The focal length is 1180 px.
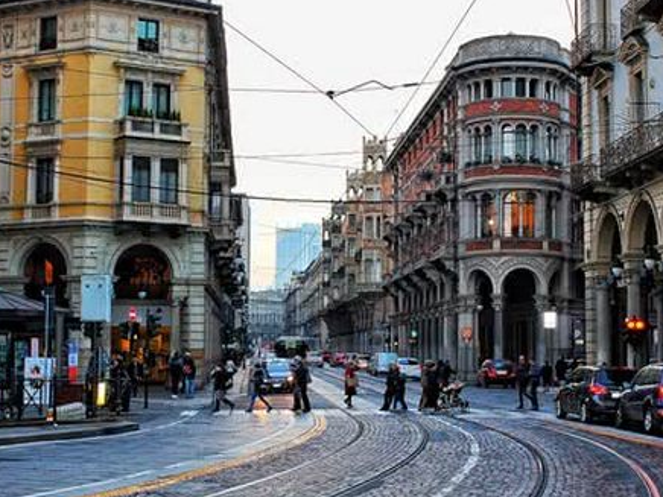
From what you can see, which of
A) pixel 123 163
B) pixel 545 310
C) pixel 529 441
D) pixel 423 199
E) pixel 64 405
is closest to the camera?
pixel 529 441

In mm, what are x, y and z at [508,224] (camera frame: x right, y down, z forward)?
(10159, -1395, 67487)

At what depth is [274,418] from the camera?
33.1 metres

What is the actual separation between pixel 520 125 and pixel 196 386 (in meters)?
25.2

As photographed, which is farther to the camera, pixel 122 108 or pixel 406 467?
pixel 122 108

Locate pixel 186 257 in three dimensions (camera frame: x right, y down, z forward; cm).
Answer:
(-661, 42, 5390)

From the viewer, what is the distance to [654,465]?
1902cm

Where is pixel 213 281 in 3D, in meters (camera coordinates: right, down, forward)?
(-6.65, 1.89, 66.78)

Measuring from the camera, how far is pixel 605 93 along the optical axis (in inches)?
1586

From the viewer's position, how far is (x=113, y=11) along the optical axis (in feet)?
172

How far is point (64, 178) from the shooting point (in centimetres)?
5242

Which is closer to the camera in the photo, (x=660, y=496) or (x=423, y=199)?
(x=660, y=496)

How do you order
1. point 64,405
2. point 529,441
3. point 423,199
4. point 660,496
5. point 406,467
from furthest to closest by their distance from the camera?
point 423,199
point 64,405
point 529,441
point 406,467
point 660,496

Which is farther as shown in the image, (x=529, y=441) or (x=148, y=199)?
(x=148, y=199)

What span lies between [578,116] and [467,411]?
34.7m

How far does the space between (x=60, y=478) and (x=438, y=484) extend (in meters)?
5.24

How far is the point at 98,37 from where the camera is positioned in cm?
5211

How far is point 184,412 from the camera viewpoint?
36.5m

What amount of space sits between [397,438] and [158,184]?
29.9m

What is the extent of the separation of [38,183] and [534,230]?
93.3ft

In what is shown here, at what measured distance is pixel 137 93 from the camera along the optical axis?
52.8 meters

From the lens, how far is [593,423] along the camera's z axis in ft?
103

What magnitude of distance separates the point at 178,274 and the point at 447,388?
19.3m
